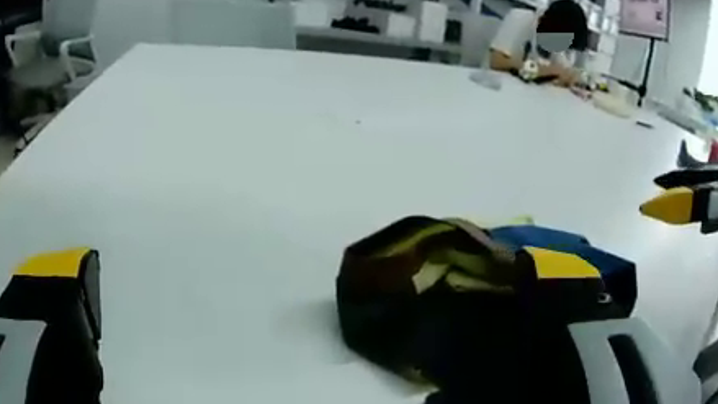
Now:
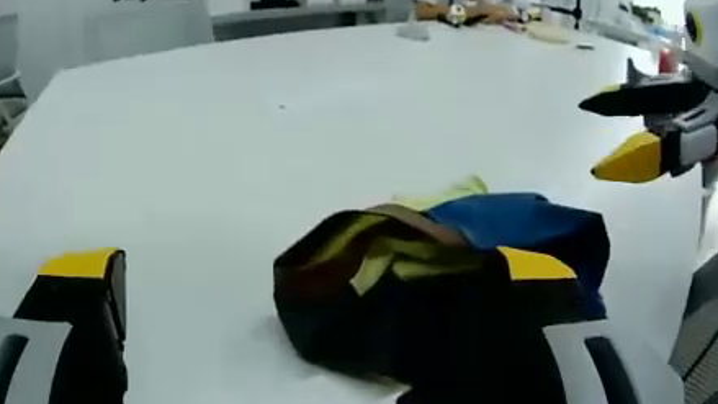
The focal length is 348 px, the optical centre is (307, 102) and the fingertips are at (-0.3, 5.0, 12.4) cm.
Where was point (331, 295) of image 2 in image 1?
[390, 287]
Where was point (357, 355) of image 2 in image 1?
[399, 350]
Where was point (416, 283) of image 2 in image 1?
[464, 295]
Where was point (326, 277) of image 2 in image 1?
[389, 270]
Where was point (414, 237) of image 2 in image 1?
[472, 251]
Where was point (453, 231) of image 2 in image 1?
[506, 250]
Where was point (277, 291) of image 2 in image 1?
[341, 276]
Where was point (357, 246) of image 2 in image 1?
[421, 249]
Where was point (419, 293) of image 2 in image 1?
[465, 304]
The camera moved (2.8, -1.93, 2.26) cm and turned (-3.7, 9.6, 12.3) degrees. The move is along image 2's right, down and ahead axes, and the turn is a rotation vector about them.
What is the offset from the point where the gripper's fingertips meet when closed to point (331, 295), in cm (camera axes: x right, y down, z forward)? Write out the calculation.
Same point in image 1: (390, 287)
Lens distortion: large, but it has little effect on this depth
Without the rotation = (390, 287) rotated by (3.7, -9.6, -12.3) degrees = (362, 239)
Disparity in y = 239 − 295 = -56 px
Pixels from centre = 239 − 102 = 137 px
Depth = (focal length × move down − pixels from centre × move ahead) ÷ disparity = (348 × (-1.93) − 137 × 2.26) ÷ (-56) = (-671.64 − 309.62) ÷ (-56) = -981.26 ÷ (-56) = 17.5 cm
Right of the camera ≈ 1.4 cm
Down from the camera ≈ 11.0 cm
From the fingertips = (right, down, depth) − fingertips = (1.4, 11.0, 17.5) − (-0.3, 5.0, 12.4) = (1.7, 6.0, 5.1) cm
Would closing now pinch that exact spot? no
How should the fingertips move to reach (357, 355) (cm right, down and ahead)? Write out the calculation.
Same point in image 1: (399, 350)
Lens distortion: too large to triangulate
Depth by eye ≈ 15.9 cm
Right of the camera ≈ 2.9 cm
Down from the camera ≈ 14.6 cm
From the fingertips = (right, down, depth) − fingertips = (2.9, 14.6, 15.9) − (-0.3, 5.0, 12.4) = (3.2, 9.6, 3.5) cm
Would closing now pinch that exact spot? no
